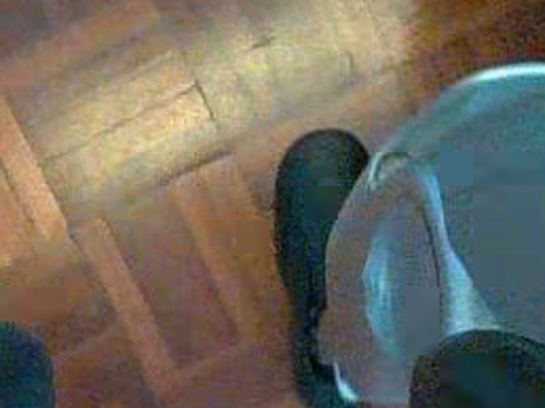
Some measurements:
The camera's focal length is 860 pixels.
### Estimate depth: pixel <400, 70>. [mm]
602 mm

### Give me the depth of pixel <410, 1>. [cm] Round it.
60 cm

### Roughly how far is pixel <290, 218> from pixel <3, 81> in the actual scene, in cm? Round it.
22 cm

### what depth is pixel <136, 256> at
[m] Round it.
0.61 m

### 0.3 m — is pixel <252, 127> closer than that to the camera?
No

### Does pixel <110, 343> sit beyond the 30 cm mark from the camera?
Yes

